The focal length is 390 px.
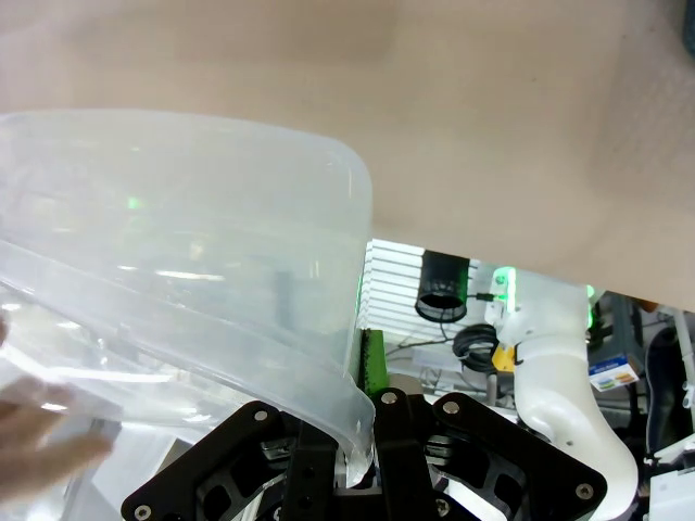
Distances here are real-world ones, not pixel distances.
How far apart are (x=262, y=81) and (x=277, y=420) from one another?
290 mm

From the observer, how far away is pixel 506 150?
30.3cm

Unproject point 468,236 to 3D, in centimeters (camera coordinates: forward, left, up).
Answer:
(39.2, -12.5, 3.4)

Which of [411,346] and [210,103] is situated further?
[411,346]

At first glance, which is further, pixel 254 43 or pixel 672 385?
pixel 672 385

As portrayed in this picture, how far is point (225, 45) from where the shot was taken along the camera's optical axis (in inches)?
11.04

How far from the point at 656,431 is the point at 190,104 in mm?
2093

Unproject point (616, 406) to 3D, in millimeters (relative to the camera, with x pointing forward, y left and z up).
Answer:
(2187, -1881, -963)

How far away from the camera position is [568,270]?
39.4 cm

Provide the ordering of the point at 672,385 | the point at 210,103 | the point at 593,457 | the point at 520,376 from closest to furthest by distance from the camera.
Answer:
the point at 210,103 < the point at 593,457 < the point at 520,376 < the point at 672,385

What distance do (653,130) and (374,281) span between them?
1.819 ft

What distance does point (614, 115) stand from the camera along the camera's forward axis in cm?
24.6

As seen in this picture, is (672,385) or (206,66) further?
(672,385)

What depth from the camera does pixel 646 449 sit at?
1.260 metres

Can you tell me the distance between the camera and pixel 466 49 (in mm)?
245

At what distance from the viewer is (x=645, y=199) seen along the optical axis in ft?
0.961

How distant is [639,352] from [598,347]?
0.223m

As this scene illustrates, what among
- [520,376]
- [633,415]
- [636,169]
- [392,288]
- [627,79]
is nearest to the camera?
[627,79]

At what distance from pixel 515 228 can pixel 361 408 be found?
1.053 feet

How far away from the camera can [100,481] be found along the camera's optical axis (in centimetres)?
86.4

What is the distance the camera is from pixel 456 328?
2.582 feet

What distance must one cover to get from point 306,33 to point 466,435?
11.27 inches

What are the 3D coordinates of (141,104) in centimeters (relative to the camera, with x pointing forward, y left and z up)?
(34.4, 21.1, 16.9)
